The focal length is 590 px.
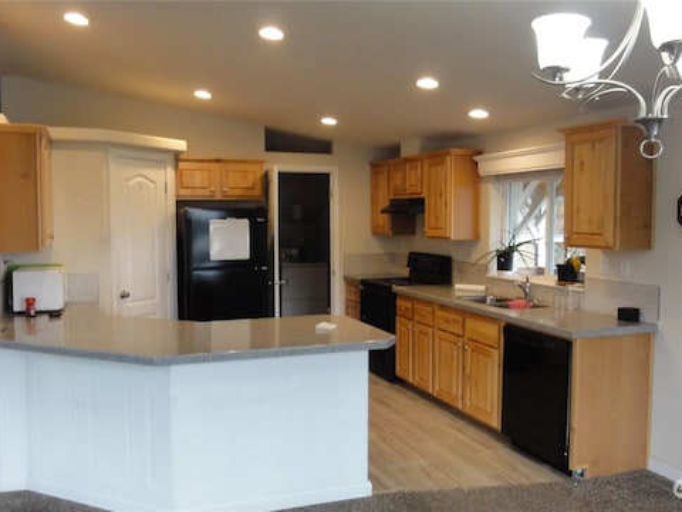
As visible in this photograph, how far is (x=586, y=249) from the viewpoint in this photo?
13.6 feet

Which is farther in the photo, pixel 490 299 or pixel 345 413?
pixel 490 299

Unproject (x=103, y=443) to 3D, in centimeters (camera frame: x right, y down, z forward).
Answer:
(-121, 95, 297)

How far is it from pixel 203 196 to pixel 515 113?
288 centimetres

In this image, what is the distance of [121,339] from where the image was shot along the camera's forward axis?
2.98 metres

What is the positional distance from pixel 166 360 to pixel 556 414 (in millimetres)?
2284

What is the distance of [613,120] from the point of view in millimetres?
3559

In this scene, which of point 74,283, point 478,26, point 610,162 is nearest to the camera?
point 478,26

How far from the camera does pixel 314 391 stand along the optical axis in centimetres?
305

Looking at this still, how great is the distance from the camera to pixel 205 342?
9.61 feet

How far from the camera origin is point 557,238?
457 centimetres

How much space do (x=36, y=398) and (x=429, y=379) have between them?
2939mm

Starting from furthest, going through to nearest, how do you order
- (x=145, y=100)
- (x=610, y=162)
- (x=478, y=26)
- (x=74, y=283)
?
(x=145, y=100) > (x=74, y=283) > (x=610, y=162) > (x=478, y=26)

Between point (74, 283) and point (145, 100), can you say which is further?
point (145, 100)

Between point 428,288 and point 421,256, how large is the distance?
2.03ft

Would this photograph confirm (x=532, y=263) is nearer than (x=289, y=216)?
Yes

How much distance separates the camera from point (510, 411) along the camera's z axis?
3.93 metres

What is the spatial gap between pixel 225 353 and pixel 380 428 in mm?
1913

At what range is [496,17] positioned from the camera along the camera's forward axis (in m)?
2.70

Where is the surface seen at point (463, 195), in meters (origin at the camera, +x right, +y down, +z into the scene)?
(1.04, -0.51, 5.09)

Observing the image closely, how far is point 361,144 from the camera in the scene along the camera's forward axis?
20.6ft

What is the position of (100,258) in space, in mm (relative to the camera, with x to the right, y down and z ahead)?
(-1904, 17, 4605)

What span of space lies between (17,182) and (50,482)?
1.67 metres
